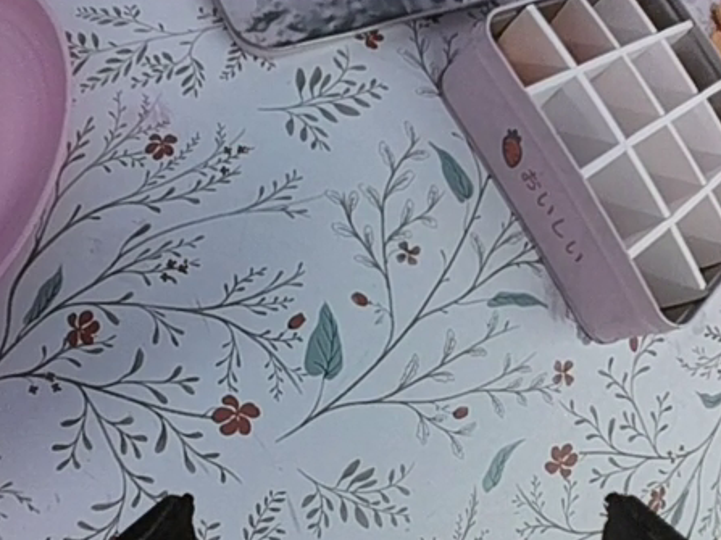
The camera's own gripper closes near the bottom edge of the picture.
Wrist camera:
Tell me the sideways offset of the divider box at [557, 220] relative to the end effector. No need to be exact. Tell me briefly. About 8 centimetres right, I think.
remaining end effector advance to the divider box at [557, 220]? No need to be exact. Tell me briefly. 18 centimetres along the approach axis.
